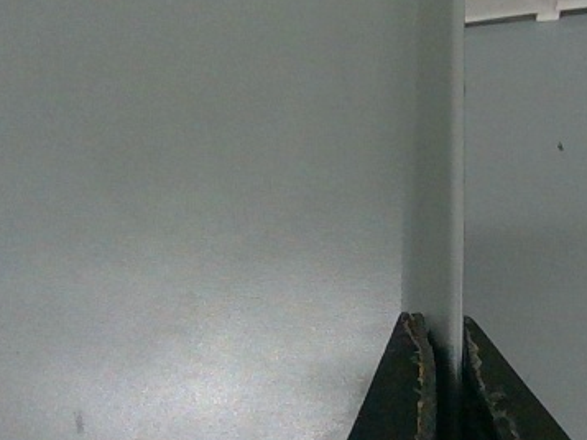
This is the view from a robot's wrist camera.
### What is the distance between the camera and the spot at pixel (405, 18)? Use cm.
12.9cm

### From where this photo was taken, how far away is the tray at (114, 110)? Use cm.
12.7cm

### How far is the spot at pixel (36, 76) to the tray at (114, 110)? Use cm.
1.9cm

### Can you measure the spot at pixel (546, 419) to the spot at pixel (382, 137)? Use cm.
6.3cm

